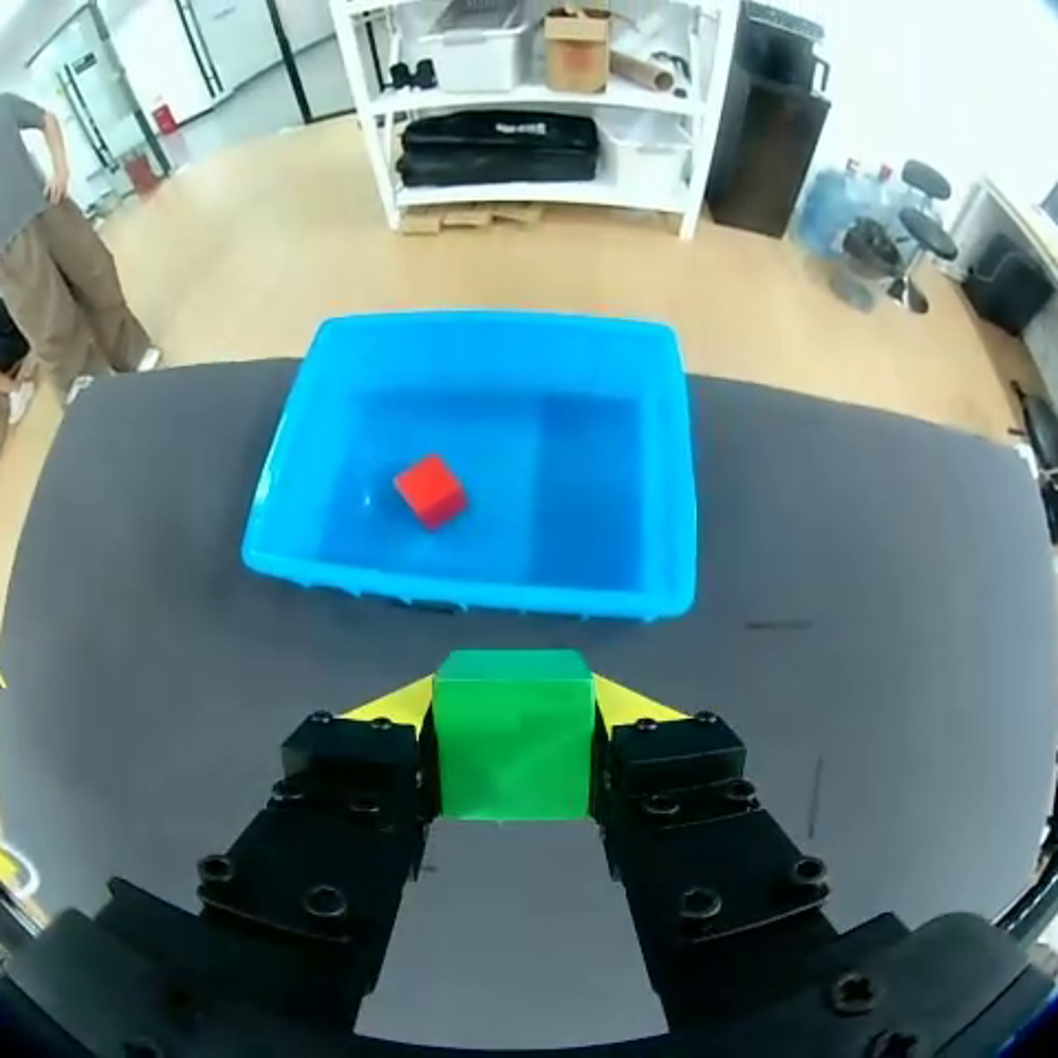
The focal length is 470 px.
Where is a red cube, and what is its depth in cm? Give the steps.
Position in the image: (430, 488)
Edges: (410, 507), (455, 475)
Size in the image = sqrt((455 - 410)^2 + (507 - 475)^2) = 55 px
Actual size ≈ 3.2 cm
Depth = focal length * actual size / size in the image = 470 * 3.2 / 55 = 27.3 cm
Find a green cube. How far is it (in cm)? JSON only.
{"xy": [514, 741], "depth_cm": 9.2}
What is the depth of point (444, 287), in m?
1.363
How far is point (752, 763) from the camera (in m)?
0.228
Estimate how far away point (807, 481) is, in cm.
29.4
